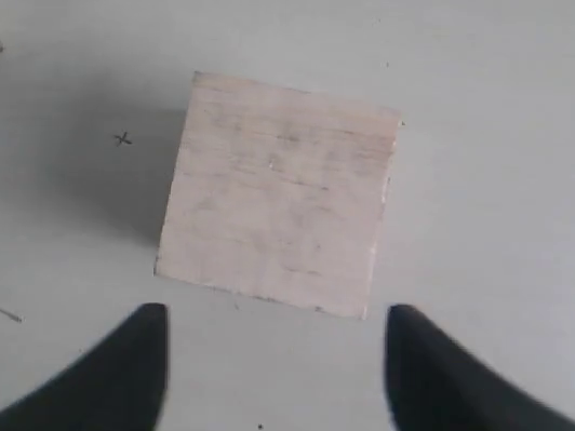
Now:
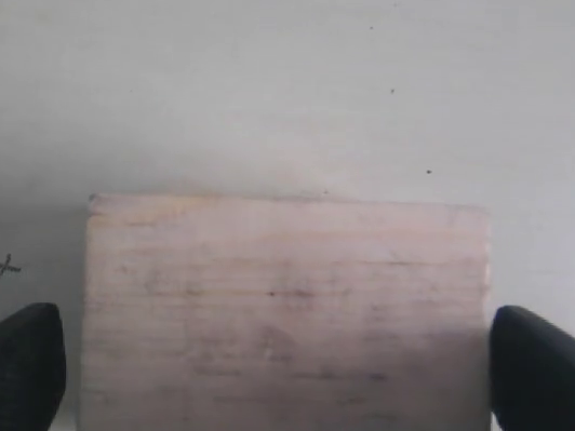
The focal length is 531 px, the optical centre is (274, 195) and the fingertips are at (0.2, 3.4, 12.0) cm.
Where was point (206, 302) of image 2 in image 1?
[244, 135]
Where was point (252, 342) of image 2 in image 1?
[263, 159]
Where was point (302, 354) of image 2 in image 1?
[288, 170]
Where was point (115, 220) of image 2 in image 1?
[205, 85]
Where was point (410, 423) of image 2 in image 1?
[337, 215]
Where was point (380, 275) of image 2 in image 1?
[336, 137]
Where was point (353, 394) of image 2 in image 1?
[311, 195]
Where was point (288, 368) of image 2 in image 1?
[279, 175]
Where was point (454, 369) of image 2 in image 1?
[366, 192]
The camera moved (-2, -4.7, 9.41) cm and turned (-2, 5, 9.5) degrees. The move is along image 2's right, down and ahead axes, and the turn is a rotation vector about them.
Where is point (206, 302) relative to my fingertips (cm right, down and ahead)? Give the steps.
Match in image 1: (244, 135)
Lens distortion: small
Corrected for the turn = (244, 135) rotated by (2, -5, -9.5) degrees = (186, 125)
Shift in y = 125 - 302 = -177 px
Pixels from centre = 125 - 195 = -70 px
Depth = (focal length * move down - pixels from centre * move ahead) / shift = (531 * (-4.7) - (-70) * 9.41) / (-177) = (-2495.7 - (-658.7)) / (-177) = -1837 / (-177) = 10.4 cm
Right of the camera = (x - centre x) * depth / focal length = (206 - 274) * 10.4 / 531 = -1.3 cm
Down from the camera = (y - centre y) * depth / focal length = (302 - 195) * 10.4 / 531 = 2.1 cm
Offset = (right, down, depth) - fingertips = (-1.3, 2.1, 10.4) - (0.2, 3.4, 12.0) = (-1.5, -1.3, -1.6) cm
If I closed now, would that point be between the fingertips? maybe
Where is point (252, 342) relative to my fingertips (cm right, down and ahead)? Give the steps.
Match in image 1: (263, 159)
Lens distortion: small
Corrected for the turn = (263, 159) rotated by (2, -5, -9.5) degrees = (209, 146)
Shift in y = 146 - 342 = -196 px
Pixels from centre = 146 - 195 = -49 px
Depth = (focal length * move down - pixels from centre * move ahead) / shift = (531 * (-4.7) - (-49) * 9.41) / (-196) = (-2495.7 - (-461.09)) / (-196) = -2034.61 / (-196) = 10.4 cm
Right of the camera = (x - centre x) * depth / focal length = (252 - 274) * 10.4 / 531 = -0.4 cm
Down from the camera = (y - centre y) * depth / focal length = (342 - 195) * 10.4 / 531 = 2.9 cm
Offset = (right, down, depth) - fingertips = (-0.4, 2.9, 10.4) - (0.2, 3.4, 12.0) = (-0.6, -0.5, -1.6) cm
If I closed now, would that point be between the fingertips? maybe
